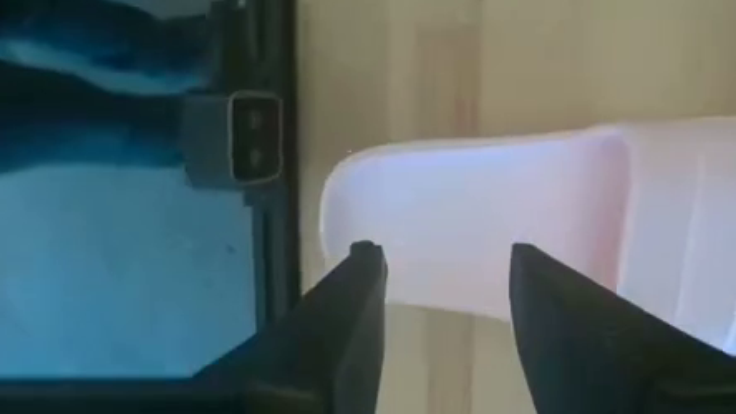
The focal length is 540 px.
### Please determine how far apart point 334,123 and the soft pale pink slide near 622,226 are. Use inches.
5.9 in

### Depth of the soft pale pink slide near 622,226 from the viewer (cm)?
24.3 cm

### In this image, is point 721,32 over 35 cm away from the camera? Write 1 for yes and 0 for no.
0

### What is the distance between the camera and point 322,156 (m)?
0.282 m

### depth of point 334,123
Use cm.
27.7 cm

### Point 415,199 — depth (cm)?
27.3 cm

